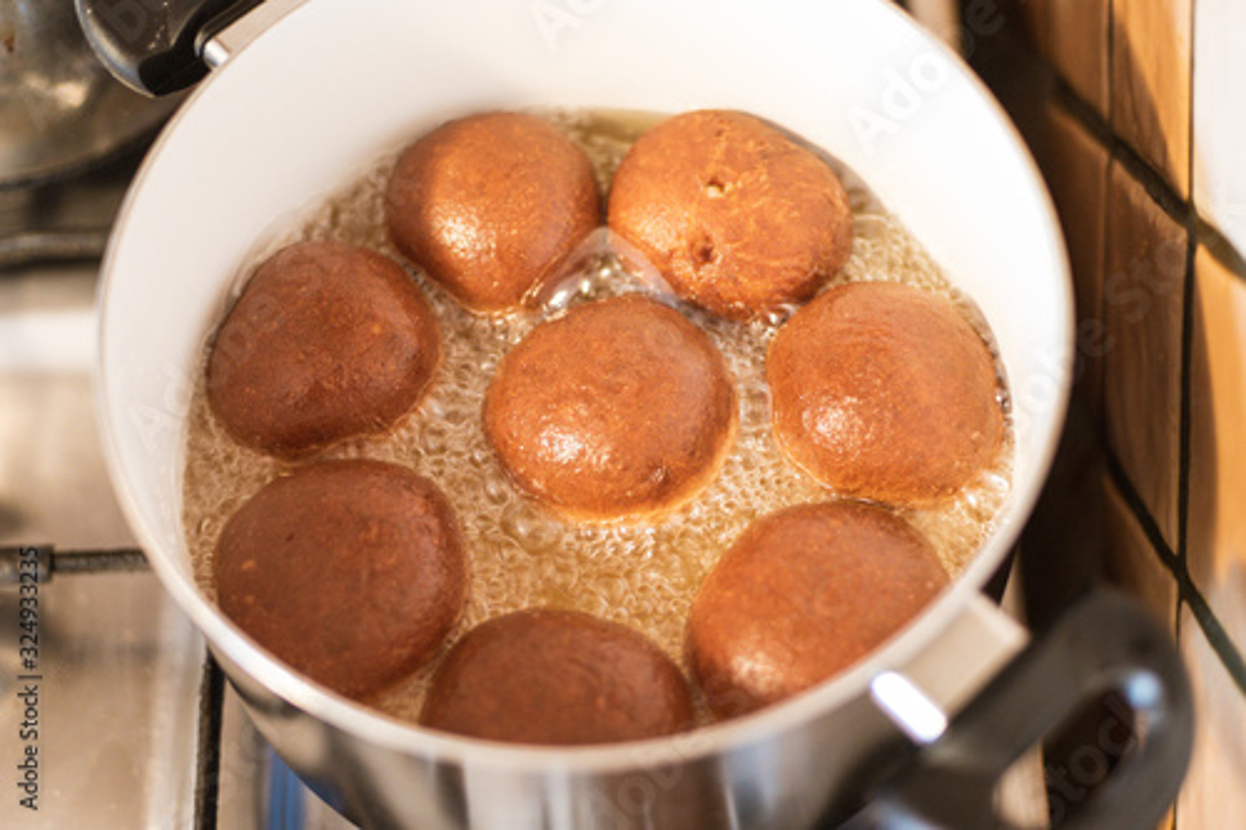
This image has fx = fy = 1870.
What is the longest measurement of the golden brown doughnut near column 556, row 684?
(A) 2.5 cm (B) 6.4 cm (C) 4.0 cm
B
